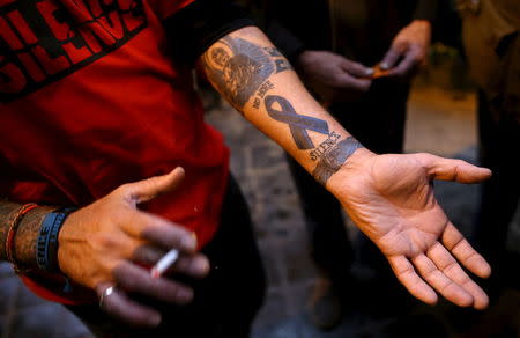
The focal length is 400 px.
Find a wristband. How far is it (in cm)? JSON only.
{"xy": [50, 240], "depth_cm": 40.4}
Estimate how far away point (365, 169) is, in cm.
46.3
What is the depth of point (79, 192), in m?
0.465
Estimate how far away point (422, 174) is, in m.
0.452
